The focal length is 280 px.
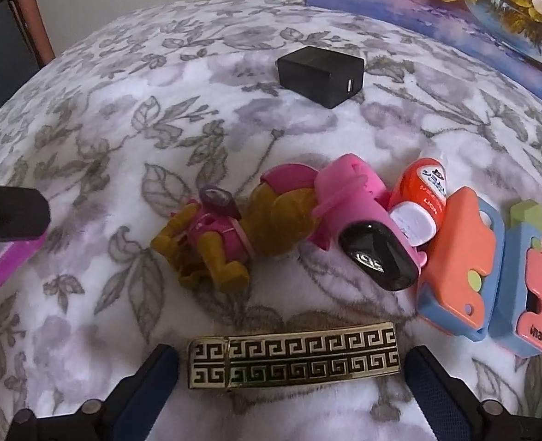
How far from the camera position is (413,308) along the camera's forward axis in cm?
11.1

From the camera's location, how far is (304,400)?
95mm

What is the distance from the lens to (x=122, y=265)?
0.134m

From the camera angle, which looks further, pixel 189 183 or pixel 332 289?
pixel 189 183

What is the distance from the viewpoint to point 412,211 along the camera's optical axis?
10.2 cm

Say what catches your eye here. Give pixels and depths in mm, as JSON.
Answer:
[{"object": "pink toy", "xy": [357, 208], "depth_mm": 79}, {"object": "gold patterned bar", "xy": [292, 362], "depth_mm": 100}, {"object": "orange-and-blue case", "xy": [461, 263], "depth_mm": 99}]

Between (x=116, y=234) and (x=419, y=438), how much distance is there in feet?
0.598

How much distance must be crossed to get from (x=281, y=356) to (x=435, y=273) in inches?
2.78

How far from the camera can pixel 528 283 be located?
3.65 inches

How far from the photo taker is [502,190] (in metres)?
0.144

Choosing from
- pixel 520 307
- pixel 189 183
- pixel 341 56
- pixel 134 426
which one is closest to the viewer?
pixel 134 426

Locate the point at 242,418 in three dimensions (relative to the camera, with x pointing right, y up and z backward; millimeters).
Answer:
(-13, -77, -93)

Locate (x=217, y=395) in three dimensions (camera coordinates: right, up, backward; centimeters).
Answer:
(-2.3, -7.0, -9.8)

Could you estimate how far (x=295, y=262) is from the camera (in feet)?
0.418

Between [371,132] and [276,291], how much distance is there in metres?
0.120

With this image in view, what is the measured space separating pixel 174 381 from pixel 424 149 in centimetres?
19.2

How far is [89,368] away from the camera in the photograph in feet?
0.344
